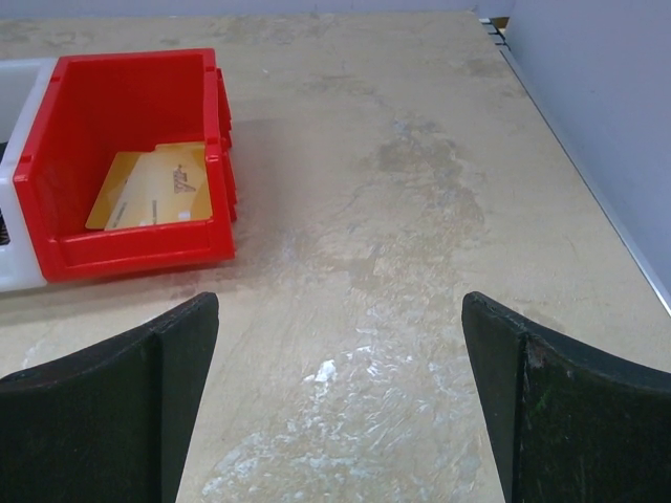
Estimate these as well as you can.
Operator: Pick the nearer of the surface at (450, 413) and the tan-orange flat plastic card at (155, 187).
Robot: the surface at (450, 413)
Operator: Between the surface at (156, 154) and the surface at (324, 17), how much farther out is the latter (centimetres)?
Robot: 19.4 centimeters
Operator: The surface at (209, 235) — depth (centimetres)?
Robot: 27.0 centimeters
